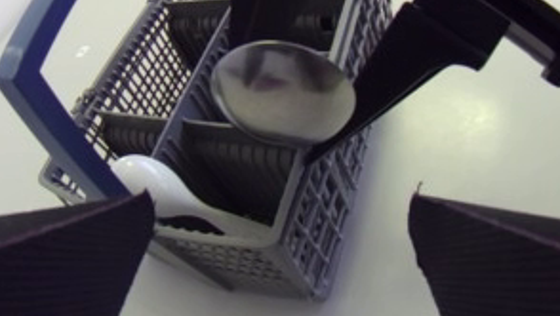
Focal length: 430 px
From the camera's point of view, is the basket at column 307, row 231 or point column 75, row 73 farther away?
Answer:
point column 75, row 73
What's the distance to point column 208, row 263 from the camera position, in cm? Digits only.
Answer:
22.0
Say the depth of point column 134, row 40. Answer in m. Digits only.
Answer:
0.270
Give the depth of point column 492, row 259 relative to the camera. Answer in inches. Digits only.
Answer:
2.7
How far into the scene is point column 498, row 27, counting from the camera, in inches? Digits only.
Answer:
4.5
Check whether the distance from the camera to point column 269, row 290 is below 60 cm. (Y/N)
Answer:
Y
